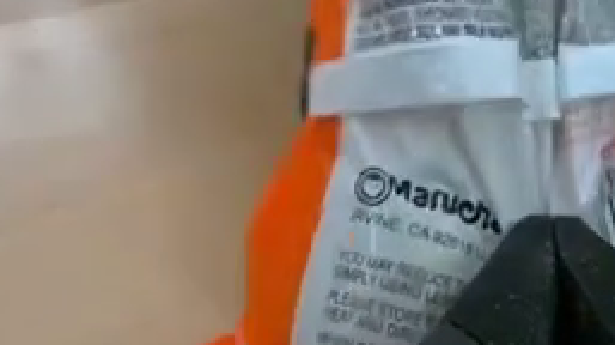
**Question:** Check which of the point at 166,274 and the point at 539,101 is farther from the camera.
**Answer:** The point at 166,274

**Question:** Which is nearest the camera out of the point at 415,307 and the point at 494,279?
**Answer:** The point at 494,279

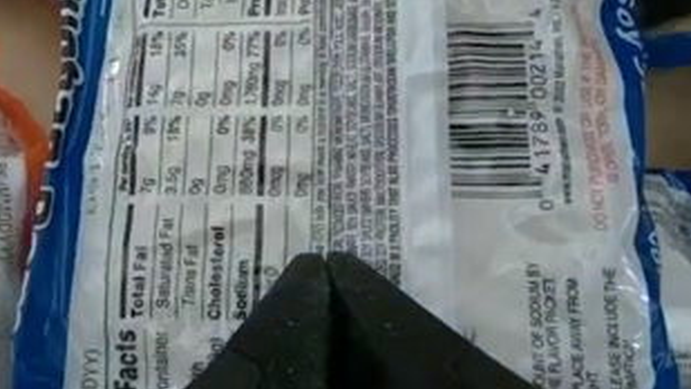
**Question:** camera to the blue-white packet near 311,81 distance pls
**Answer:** 13.1 cm

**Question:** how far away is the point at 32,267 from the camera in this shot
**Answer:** 12.2 cm

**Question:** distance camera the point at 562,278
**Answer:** 12.6 cm

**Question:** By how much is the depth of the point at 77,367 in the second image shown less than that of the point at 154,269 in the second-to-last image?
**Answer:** 3.1 cm

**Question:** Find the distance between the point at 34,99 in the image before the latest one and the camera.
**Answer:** 18.6 cm

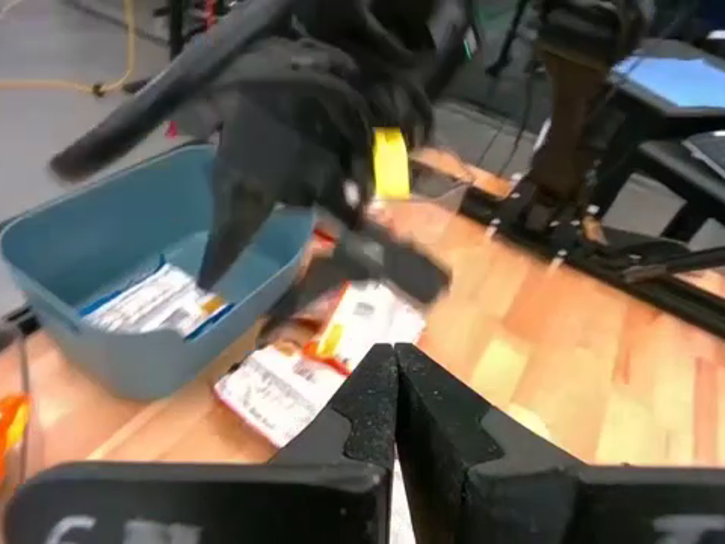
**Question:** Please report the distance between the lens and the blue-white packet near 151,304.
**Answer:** 48.9 cm

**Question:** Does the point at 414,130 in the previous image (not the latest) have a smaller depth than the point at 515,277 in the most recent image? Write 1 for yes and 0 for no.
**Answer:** 1

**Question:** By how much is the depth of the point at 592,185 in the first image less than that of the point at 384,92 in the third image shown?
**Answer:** 12.5 cm

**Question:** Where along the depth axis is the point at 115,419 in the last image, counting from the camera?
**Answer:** 42.6 cm

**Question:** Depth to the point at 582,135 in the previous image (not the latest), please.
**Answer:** 13.3 cm

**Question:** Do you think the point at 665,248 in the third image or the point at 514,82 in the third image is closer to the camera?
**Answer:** The point at 665,248 in the third image

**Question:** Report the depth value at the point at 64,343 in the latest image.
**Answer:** 42.0 cm

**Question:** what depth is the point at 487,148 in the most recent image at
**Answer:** 296.5 cm

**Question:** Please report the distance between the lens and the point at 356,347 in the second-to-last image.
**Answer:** 8.3 cm

